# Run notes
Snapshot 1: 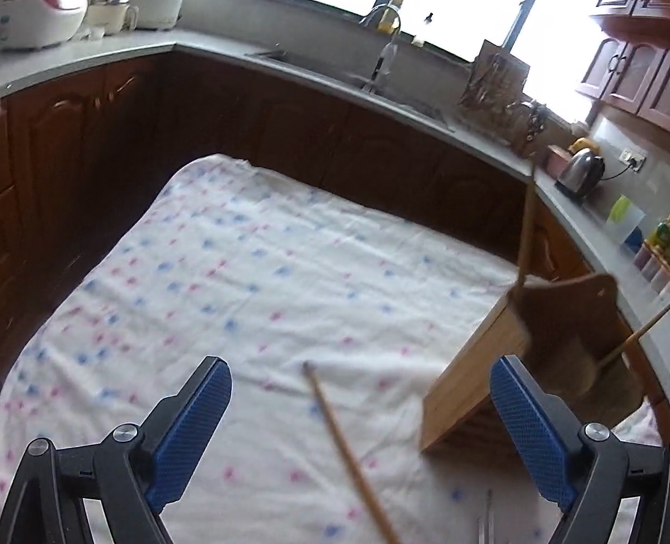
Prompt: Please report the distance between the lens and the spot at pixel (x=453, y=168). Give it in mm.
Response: 1147 millimetres

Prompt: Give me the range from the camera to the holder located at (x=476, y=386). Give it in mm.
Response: 222 millimetres

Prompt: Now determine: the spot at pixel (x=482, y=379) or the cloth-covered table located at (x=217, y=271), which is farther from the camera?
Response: The cloth-covered table located at (x=217, y=271)

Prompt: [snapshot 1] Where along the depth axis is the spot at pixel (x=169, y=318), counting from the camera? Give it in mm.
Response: 277 millimetres

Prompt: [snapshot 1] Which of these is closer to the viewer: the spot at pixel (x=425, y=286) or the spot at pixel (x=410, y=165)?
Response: The spot at pixel (x=425, y=286)

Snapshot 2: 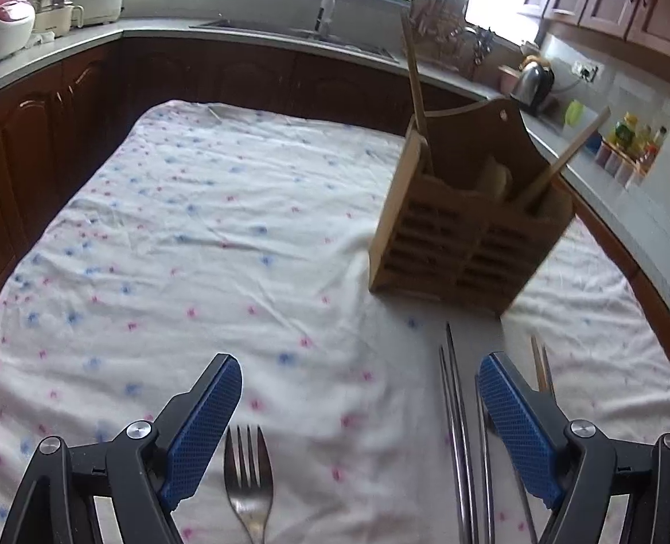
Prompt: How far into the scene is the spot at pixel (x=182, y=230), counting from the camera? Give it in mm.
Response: 307 millimetres

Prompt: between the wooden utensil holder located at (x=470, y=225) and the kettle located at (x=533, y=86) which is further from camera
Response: The kettle

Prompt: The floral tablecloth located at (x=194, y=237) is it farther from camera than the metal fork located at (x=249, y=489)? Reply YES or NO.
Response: YES

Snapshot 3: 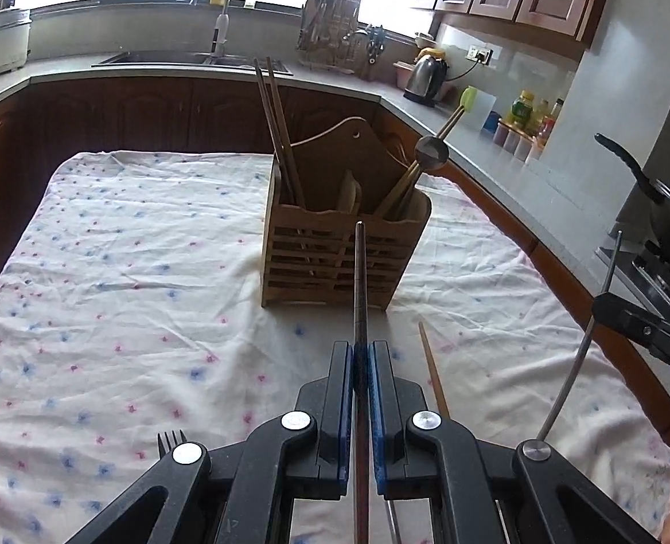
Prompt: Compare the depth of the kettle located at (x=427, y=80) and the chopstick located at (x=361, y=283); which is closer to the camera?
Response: The chopstick

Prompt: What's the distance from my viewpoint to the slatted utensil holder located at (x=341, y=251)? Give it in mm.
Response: 331 millimetres

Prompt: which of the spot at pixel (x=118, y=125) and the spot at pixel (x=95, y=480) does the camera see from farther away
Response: The spot at pixel (x=118, y=125)

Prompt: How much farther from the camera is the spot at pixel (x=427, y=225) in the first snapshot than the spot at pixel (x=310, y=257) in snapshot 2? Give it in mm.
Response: 980 millimetres

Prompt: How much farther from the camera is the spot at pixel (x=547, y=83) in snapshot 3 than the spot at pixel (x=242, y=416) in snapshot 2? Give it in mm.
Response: 867 millimetres

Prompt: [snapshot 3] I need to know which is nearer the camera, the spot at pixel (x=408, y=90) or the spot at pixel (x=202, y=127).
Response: The spot at pixel (x=202, y=127)

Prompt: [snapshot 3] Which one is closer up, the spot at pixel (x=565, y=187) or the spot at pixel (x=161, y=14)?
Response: The spot at pixel (x=565, y=187)

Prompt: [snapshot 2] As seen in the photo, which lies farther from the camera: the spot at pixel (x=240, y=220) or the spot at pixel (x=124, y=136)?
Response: The spot at pixel (x=124, y=136)

